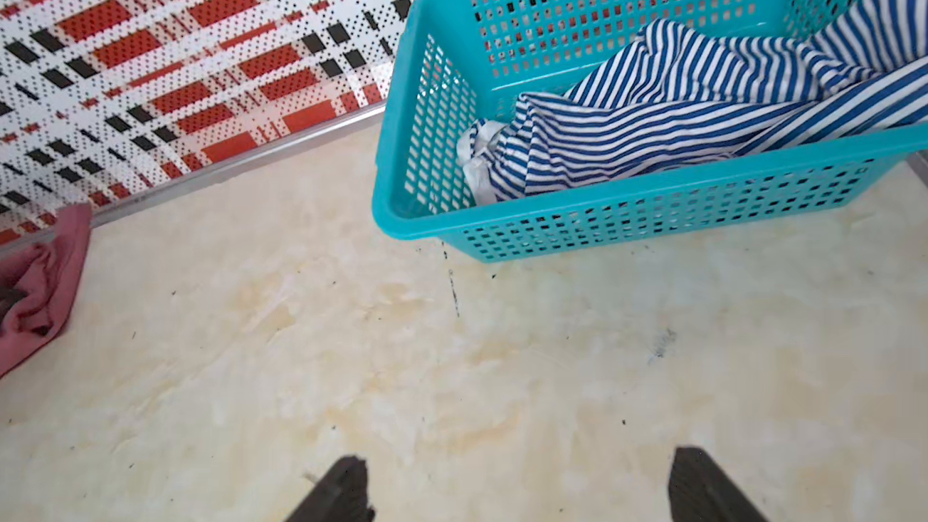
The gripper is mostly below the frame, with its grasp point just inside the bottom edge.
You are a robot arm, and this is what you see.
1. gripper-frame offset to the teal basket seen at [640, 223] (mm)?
Right 87 mm, then down 60 mm, then forward 235 mm
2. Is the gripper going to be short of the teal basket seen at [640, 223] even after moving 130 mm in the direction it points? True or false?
True
